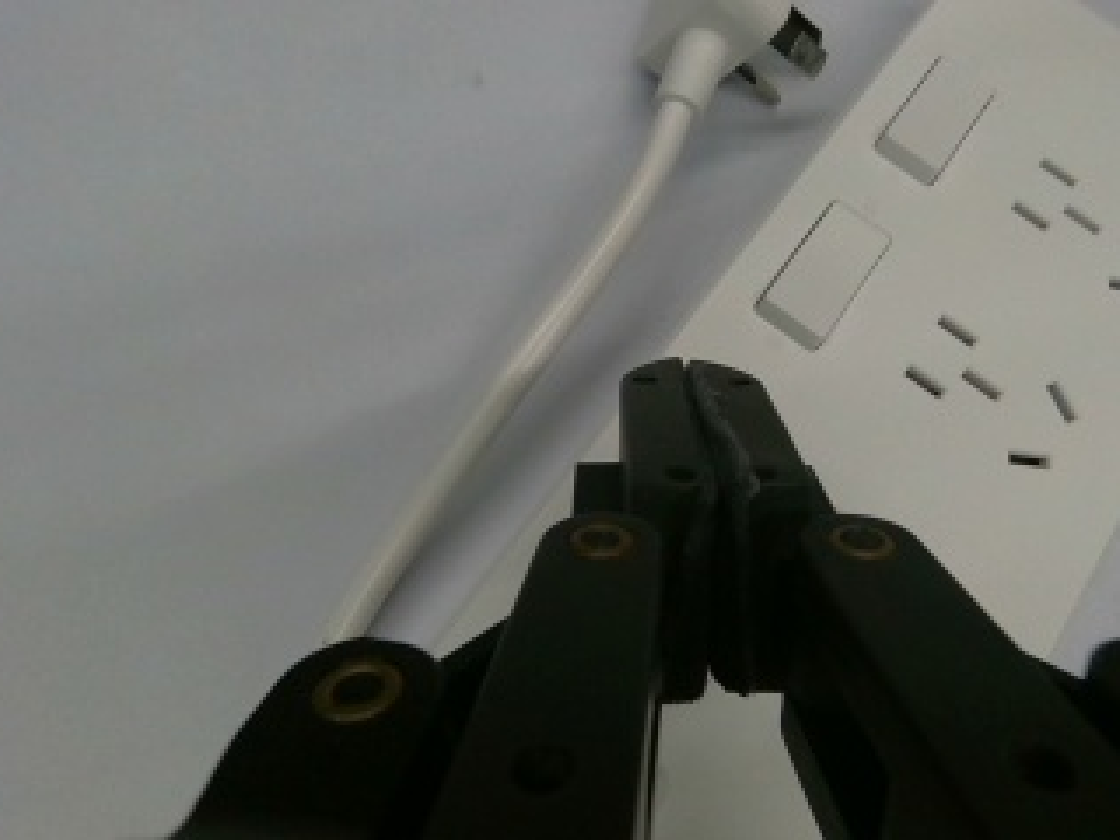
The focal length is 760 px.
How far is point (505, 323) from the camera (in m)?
0.16
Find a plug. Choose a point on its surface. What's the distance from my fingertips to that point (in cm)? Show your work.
Where the fingertips would meet: pixel (701, 433), depth ≈ 11.2 cm
Plug: pixel (701, 40), depth ≈ 15.3 cm
Forward = object depth - fingertip depth = 15.3 - 11.2 = 4.1 cm
Right of the fingertips ≈ 0.4 cm
Down from the fingertips ≈ -7.9 cm
Total distance = √(forward² + right² + down²) = √(4.1² + 0.4² + (-7.9)²) = 8.9 cm
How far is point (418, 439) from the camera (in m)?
0.15
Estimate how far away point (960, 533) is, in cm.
13.2
